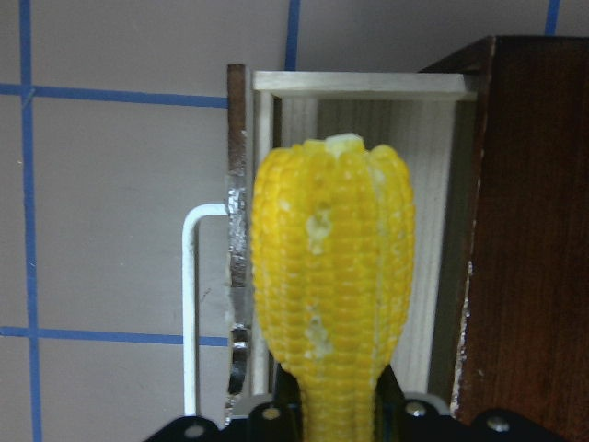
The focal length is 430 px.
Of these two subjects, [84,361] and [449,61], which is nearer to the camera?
[449,61]

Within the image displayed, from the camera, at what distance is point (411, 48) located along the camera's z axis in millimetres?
395

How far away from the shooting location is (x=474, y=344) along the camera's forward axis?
0.226 metres

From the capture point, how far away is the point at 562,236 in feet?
0.712

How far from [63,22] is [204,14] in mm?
127

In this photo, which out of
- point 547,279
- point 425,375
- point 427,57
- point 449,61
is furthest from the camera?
point 427,57

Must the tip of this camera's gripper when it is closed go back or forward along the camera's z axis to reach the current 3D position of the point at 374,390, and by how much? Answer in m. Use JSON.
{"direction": "back", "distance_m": 0.027}

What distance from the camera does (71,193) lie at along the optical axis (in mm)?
408

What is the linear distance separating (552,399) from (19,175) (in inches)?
18.11

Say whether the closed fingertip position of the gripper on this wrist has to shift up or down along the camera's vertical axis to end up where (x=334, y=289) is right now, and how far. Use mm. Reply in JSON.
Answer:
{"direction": "up", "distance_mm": 38}

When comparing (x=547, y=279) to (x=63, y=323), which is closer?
(x=547, y=279)

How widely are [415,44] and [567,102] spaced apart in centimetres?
21.9

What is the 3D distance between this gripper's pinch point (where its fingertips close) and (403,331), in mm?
174

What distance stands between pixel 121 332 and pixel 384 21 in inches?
15.60

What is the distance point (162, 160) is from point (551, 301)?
13.15 inches

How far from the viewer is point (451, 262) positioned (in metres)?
0.301

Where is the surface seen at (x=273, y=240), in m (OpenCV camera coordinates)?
(-0.007, 0.005, 0.122)

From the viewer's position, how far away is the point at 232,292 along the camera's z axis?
0.237 m

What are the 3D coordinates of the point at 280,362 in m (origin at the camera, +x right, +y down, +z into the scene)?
(-0.005, 0.044, 0.134)

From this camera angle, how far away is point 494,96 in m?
0.205

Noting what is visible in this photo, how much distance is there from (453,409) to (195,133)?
1.016 feet

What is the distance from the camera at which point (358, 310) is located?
4.84 inches

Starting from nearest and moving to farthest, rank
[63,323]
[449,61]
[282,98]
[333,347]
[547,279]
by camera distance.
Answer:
[333,347] < [547,279] < [449,61] < [282,98] < [63,323]

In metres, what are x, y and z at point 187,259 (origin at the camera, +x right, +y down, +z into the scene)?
(-0.070, 0.023, 0.272)

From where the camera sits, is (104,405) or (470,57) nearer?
(470,57)

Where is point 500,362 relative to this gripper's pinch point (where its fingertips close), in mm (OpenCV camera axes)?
(97, 18, 70)

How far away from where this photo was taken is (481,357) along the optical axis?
0.749ft
